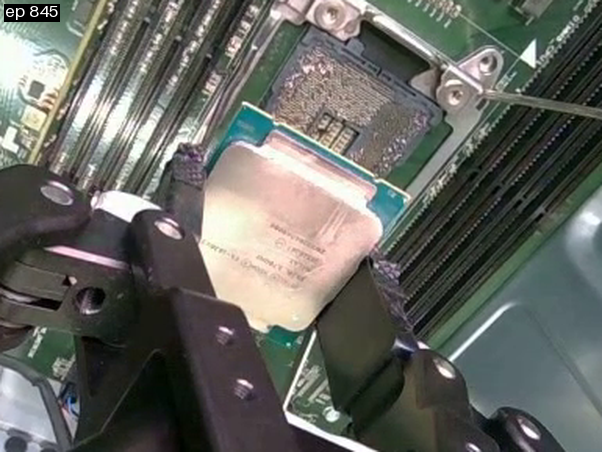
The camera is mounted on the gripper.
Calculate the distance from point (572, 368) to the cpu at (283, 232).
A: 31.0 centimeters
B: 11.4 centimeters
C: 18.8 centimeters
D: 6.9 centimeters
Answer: B
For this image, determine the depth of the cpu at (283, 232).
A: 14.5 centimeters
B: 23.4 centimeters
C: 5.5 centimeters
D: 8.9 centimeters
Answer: A
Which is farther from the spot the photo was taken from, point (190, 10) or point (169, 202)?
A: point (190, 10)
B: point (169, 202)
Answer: A
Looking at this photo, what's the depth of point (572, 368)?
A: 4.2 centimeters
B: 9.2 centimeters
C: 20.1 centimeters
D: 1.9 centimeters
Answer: C
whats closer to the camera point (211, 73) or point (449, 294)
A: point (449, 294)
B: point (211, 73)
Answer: B
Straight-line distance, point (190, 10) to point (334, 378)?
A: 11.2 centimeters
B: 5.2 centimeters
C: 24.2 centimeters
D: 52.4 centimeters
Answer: A
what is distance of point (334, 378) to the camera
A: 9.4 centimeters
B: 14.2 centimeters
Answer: B
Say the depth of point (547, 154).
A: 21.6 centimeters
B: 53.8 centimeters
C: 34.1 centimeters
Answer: A
